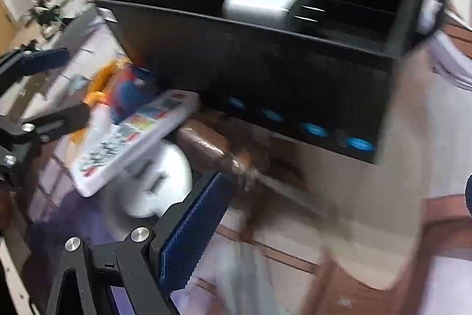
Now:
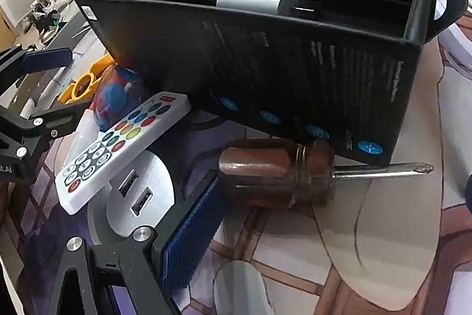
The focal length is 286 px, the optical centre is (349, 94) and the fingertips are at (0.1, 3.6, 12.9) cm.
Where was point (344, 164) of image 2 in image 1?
[338, 160]
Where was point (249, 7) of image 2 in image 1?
[253, 17]
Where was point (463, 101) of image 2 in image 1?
[448, 106]
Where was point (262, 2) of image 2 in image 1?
[266, 11]
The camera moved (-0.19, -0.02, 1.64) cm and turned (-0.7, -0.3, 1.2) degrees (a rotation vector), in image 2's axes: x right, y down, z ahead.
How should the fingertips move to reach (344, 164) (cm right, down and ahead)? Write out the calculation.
Same point in image 1: (338, 160)
Lens distortion: small
With the camera's turn undone = (338, 160) rotated by (0.7, 0.3, -1.2) degrees = (341, 157)
Disparity in y = 157 - 164 = -7 px, too small to triangulate
Depth ≈ 12.3 cm
Right of the camera = (x - centre x) * depth / focal length = (344 - 349) * 12.3 / 286 = -0.2 cm
Down from the camera = (y - centre y) * depth / focal length = (164 - 94) * 12.3 / 286 = 3.0 cm
Offset = (right, down, depth) - fingertips = (-0.2, 3.0, 12.3) - (0.1, 3.6, 12.9) = (-0.3, -0.6, -0.6) cm
Between the fingers? yes
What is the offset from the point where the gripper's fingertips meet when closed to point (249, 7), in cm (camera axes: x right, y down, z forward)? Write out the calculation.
Same point in image 1: (253, 17)
Lens distortion: too large to triangulate
Depth ≈ 14.6 cm
Right of the camera ≈ -5.5 cm
Down from the camera ≈ -4.8 cm
Offset = (right, down, depth) - fingertips = (-5.5, -4.8, 14.6) - (0.1, 3.6, 12.9) = (-5.6, -8.4, 1.7) cm
Between the fingers? no
